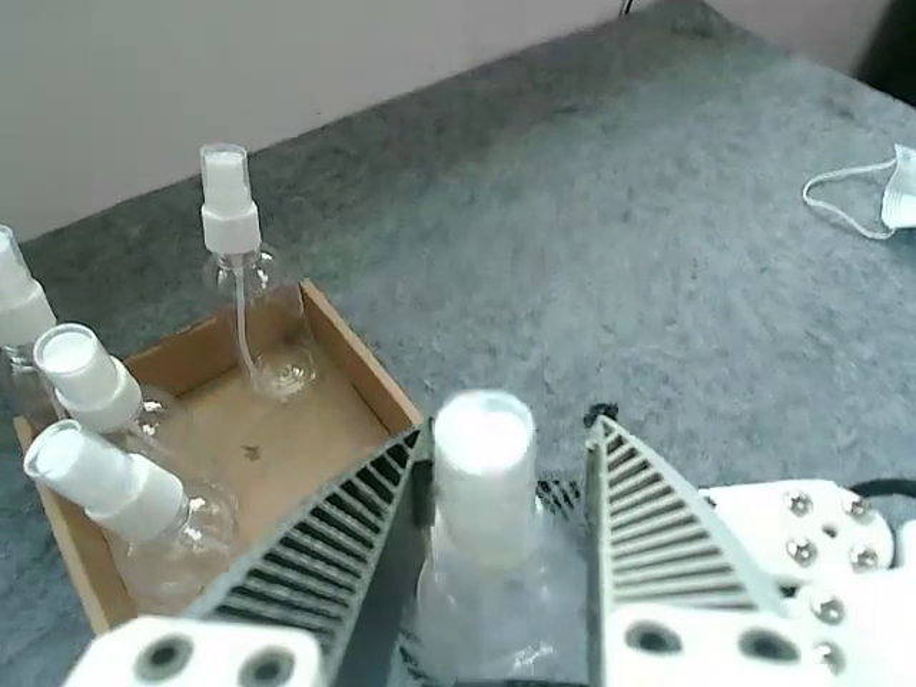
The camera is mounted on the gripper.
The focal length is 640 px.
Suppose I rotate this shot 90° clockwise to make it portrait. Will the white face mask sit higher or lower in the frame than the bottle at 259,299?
Lower
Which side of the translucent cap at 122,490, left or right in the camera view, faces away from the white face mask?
Left
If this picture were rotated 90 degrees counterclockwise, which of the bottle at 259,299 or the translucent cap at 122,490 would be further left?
The bottle
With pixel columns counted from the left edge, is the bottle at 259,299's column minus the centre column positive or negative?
Negative
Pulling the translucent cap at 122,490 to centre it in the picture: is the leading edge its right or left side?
Right
